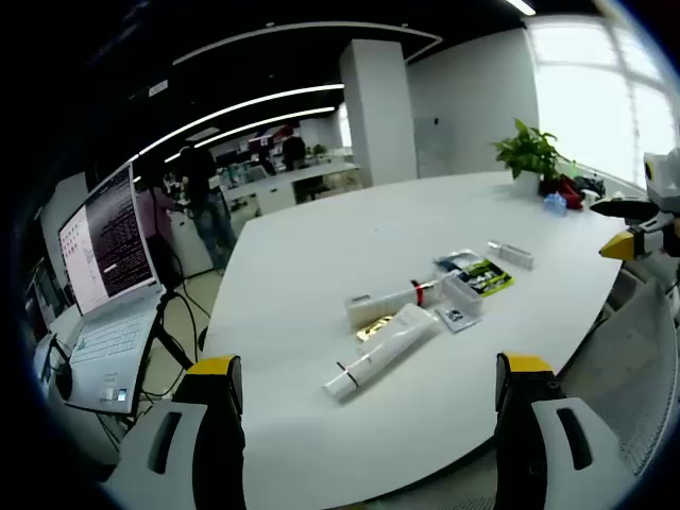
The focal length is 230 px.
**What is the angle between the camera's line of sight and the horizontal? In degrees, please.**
about 28 degrees

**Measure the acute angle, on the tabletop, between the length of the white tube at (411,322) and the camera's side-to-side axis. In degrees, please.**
about 37 degrees

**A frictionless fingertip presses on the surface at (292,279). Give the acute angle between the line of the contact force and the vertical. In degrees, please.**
about 0 degrees

